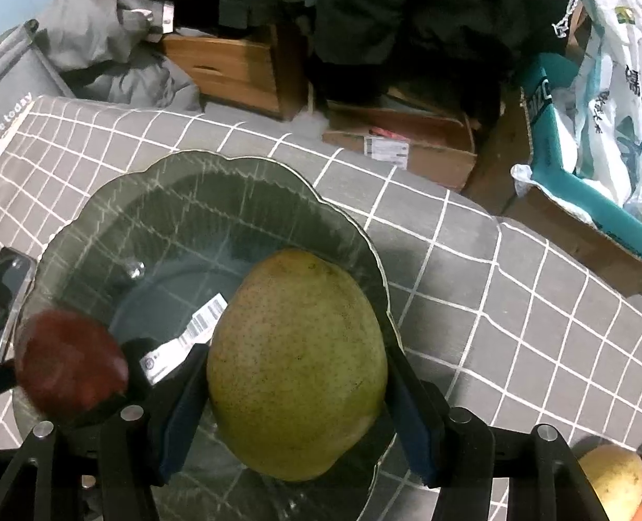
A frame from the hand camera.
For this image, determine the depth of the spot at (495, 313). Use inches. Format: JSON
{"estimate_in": 6}
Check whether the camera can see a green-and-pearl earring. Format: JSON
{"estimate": false}
